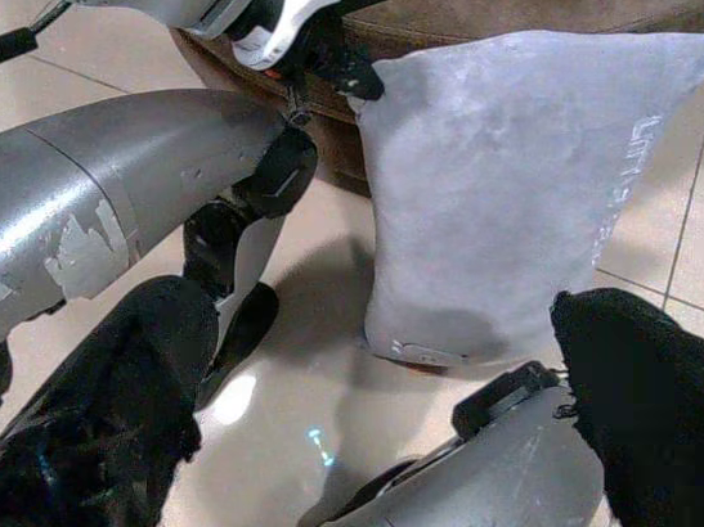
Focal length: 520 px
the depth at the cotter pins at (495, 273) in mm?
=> I can't see the cotter pins here.
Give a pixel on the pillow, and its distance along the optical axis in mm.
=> (500, 208), 422 mm
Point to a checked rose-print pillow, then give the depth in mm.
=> I'd need a view that shows the checked rose-print pillow, and this one doesn't.
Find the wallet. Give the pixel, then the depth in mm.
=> I don't see any wallet in this image.
